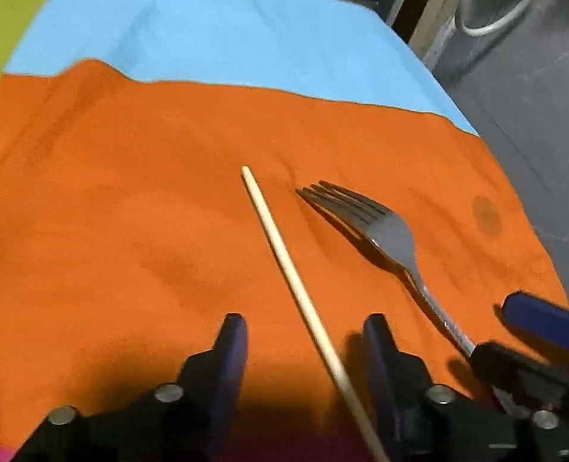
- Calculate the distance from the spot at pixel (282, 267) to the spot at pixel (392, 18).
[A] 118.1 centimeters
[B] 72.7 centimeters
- [A] 118.1 centimeters
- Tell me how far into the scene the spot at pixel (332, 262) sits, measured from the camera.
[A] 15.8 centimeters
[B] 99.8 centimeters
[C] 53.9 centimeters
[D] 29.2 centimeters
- [A] 15.8 centimeters
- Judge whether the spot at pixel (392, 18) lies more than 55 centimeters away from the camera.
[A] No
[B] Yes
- [B] Yes
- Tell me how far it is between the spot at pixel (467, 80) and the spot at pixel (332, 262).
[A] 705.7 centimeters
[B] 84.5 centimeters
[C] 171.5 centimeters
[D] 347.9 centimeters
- [B] 84.5 centimeters
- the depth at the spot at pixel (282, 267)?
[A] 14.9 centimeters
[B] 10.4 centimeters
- [A] 14.9 centimeters
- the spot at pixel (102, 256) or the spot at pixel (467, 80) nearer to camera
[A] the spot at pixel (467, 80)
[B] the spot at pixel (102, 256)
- [B] the spot at pixel (102, 256)
